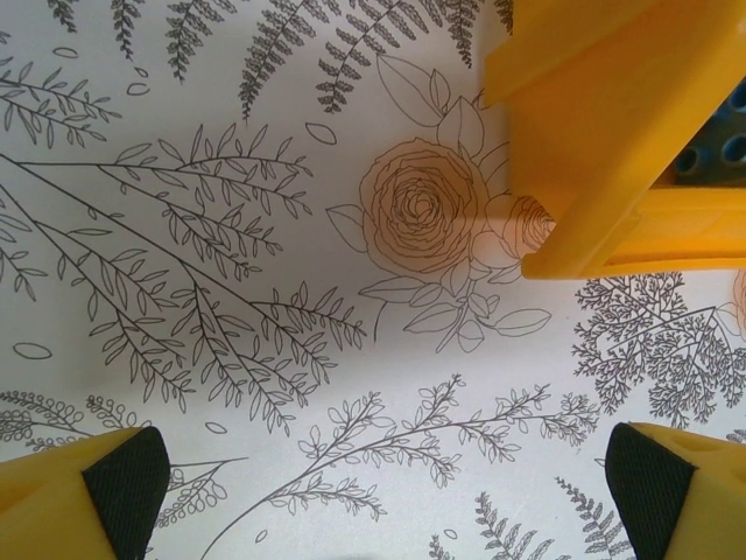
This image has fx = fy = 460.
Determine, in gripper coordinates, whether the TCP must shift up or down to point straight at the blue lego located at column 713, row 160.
Up

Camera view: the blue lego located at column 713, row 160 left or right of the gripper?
Right

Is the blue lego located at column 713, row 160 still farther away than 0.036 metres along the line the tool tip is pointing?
Yes

